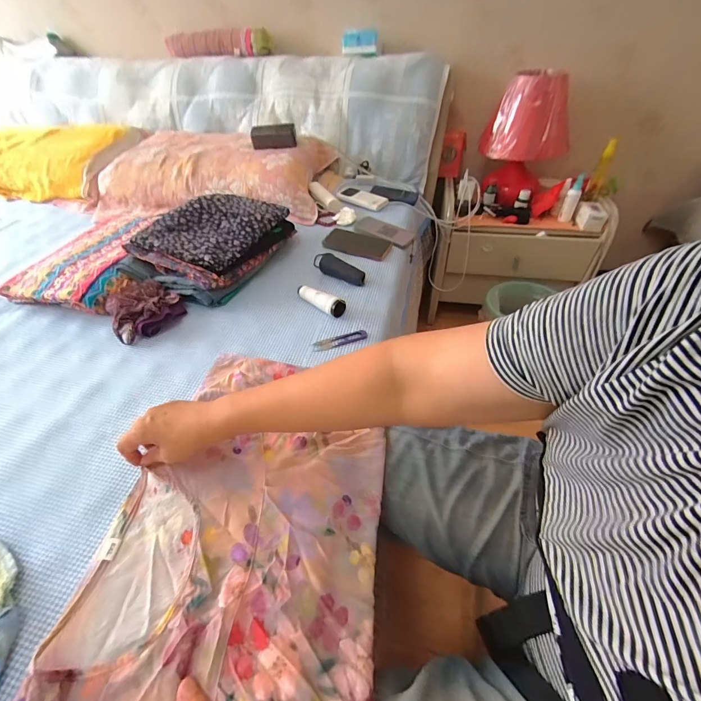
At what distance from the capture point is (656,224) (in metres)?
1.329

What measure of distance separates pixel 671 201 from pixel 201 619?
6.232 feet

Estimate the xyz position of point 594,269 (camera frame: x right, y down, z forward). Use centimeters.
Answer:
(79.7, -26.6, 113.1)

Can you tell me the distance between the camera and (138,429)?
0.375 meters

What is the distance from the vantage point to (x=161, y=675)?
11.72 inches

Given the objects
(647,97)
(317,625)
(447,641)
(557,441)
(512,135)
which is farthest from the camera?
(647,97)

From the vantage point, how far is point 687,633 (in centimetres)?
19.2

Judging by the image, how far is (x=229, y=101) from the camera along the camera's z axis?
43.82 inches

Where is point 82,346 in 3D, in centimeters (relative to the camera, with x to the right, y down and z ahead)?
(-48.4, -0.8, 59.7)

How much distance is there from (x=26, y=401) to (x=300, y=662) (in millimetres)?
534

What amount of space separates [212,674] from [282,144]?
3.729ft

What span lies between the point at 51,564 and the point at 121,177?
3.386ft

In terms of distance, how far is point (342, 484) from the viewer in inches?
17.13

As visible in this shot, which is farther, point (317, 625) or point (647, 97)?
point (647, 97)

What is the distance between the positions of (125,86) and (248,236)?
40.92 inches

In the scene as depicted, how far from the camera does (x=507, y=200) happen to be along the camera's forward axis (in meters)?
1.161

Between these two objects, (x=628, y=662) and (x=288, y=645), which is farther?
(x=288, y=645)

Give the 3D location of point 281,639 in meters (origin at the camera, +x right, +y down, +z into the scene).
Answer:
(-0.066, 0.273, 0.321)

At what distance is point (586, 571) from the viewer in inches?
9.71

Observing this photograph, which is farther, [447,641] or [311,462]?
[447,641]

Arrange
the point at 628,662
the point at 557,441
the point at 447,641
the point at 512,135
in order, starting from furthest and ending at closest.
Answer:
the point at 512,135, the point at 447,641, the point at 557,441, the point at 628,662

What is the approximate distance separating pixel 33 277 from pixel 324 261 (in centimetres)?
58.6

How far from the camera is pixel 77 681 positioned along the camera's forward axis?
29.4 centimetres
